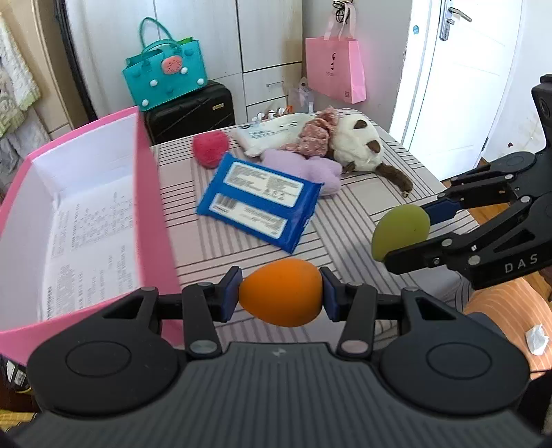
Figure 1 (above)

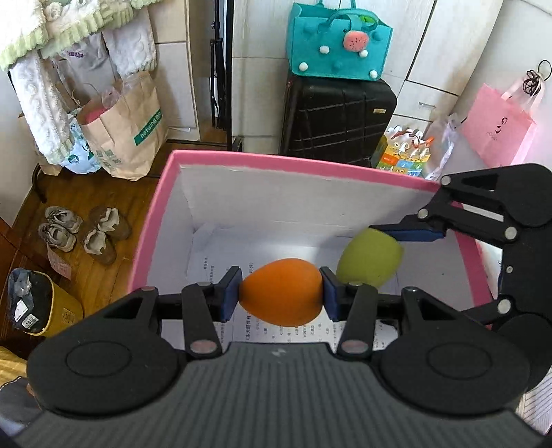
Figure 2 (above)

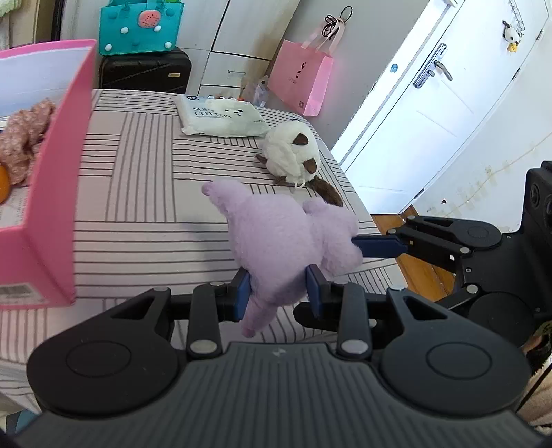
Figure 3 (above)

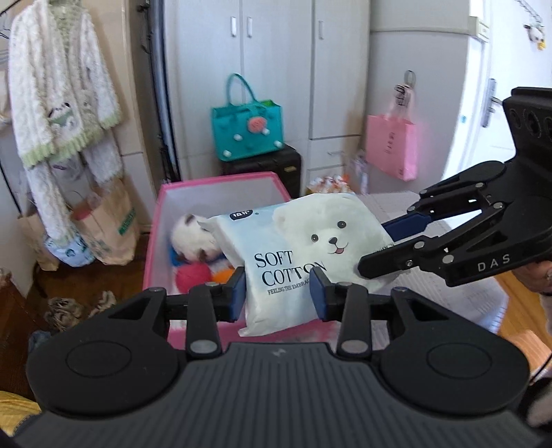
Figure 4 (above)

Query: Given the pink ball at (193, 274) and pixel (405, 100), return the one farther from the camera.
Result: Pixel (405, 100)
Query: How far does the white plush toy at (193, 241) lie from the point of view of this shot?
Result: Approximately 36.0cm
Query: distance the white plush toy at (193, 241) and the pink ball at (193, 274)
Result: Approximately 4.8cm
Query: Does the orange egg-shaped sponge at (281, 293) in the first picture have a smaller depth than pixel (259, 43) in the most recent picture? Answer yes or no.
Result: Yes
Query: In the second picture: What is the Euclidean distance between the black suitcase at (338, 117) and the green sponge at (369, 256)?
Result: Approximately 69.0cm
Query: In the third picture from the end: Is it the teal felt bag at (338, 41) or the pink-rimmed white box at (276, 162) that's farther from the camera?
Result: The teal felt bag
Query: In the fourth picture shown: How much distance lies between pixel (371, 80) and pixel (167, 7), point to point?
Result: Approximately 109.2cm
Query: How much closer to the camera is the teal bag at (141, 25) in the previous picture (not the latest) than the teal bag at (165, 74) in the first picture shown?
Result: 16.9cm
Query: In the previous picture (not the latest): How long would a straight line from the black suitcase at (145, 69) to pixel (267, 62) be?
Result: Approximately 68.0cm
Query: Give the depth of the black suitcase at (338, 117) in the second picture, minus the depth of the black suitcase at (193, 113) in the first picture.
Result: -12.7cm
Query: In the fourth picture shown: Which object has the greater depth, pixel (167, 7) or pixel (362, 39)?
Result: Pixel (362, 39)
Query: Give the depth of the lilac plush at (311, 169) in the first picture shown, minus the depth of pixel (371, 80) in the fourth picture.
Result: -91.1cm
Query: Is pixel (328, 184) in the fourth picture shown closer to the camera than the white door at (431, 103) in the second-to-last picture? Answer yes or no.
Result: No
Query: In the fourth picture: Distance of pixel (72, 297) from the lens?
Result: Approximately 97.9cm
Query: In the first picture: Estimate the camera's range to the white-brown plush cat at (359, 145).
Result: Approximately 31.7cm
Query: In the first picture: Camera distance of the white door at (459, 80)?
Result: Approximately 76.6cm
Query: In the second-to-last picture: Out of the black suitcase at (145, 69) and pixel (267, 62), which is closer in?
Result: The black suitcase at (145, 69)
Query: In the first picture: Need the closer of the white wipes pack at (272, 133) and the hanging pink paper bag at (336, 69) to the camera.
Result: The white wipes pack
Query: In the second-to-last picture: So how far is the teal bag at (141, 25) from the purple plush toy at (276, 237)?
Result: Approximately 89.1cm
